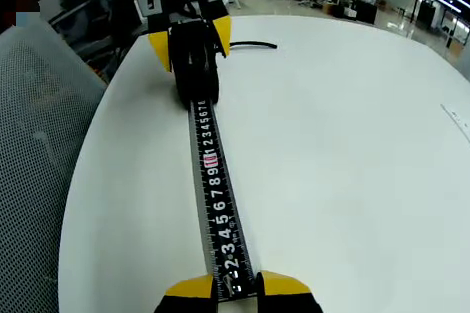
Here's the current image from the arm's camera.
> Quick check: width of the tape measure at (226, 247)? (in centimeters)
2.6
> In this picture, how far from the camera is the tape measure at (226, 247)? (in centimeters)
12.4
